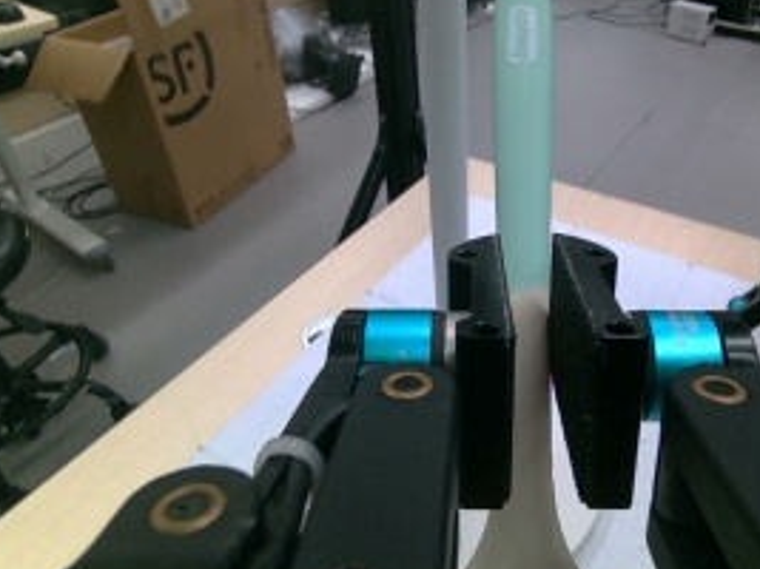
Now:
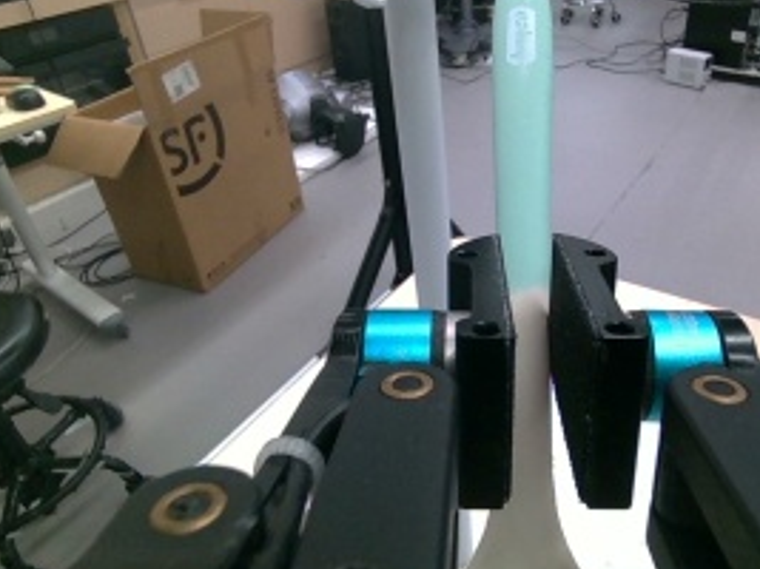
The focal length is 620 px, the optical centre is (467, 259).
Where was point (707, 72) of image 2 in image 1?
[710, 27]
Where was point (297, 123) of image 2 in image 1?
[289, 62]
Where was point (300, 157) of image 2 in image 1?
[292, 97]
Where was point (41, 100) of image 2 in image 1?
[19, 14]
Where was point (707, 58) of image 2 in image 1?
[711, 12]
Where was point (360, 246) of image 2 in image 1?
[351, 187]
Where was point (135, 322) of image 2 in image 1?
[120, 255]
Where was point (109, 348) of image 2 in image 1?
[94, 280]
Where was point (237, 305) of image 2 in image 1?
[226, 242]
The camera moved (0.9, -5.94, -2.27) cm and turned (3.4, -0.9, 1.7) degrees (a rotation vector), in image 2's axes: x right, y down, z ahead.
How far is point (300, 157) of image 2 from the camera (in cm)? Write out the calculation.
Match in image 1: (292, 97)
Lens distortion: small
With the camera's turn undone = (292, 97) rotated by (-3.4, 0.9, -1.7) degrees = (301, 141)
Disparity in y = 141 − 157 = -16 px
Pixels from centre = 141 − 259 = -118 px
Depth = (focal length × move down − pixels from centre × move ahead) ÷ disparity = (620 × (-5.94) − (-118) × (-2.27)) ÷ (-16) = (-3682.8 − 267.86) ÷ (-16) = -3950.66 ÷ (-16) = 246.9 cm
